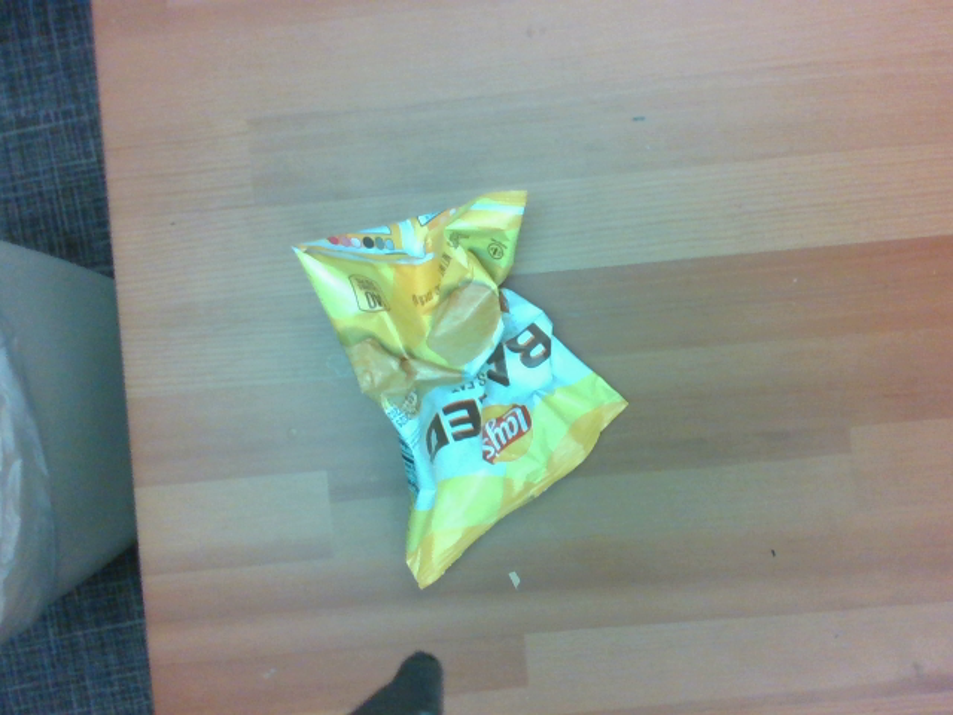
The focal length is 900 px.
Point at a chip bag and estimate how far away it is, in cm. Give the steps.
Location: (495, 410)
Endpoints: (421, 216), (524, 502)
Size in pixels = sqrt((524 - 421)^2 + (502 - 216)^2) = 304 px
Real size: about 13.2 cm
Distance from the camera = focal length * real size / size in pixels = 900 * 13.2 / 304 = 39.1 cm
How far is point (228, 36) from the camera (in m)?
0.415
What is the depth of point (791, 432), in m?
0.417
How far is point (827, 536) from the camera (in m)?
0.418
